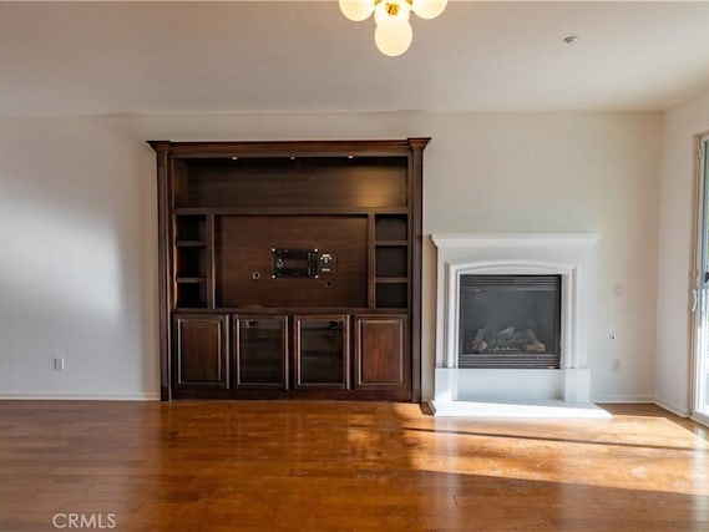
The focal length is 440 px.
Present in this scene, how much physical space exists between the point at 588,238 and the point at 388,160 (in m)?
1.92

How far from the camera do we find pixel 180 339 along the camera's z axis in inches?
158

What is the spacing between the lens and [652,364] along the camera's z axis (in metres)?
4.05

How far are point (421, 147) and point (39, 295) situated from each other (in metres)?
3.81

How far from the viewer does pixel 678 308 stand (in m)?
3.76

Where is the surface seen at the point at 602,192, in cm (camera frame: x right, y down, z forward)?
(226, -67, 401)

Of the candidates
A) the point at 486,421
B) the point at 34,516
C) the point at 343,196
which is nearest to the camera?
the point at 34,516

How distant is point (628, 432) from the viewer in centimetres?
333

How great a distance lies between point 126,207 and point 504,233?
350 cm

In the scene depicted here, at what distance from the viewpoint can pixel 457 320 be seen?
13.0ft

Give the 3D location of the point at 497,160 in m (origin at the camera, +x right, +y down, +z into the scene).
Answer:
(1.31, -0.97, 4.02)

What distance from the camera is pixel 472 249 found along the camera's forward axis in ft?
12.9

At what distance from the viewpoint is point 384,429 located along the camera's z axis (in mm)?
3340

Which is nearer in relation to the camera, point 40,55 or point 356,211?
point 40,55

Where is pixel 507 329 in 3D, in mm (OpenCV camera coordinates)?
(1424, 590, 4078)

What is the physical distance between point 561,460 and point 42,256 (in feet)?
15.2

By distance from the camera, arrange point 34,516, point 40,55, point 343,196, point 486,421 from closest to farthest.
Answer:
point 34,516 < point 40,55 < point 486,421 < point 343,196

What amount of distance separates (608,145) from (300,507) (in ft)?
12.8

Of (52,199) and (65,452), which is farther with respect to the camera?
(52,199)

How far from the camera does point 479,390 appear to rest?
4017 millimetres

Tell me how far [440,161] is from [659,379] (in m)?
2.80

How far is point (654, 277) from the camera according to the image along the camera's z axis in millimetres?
4018
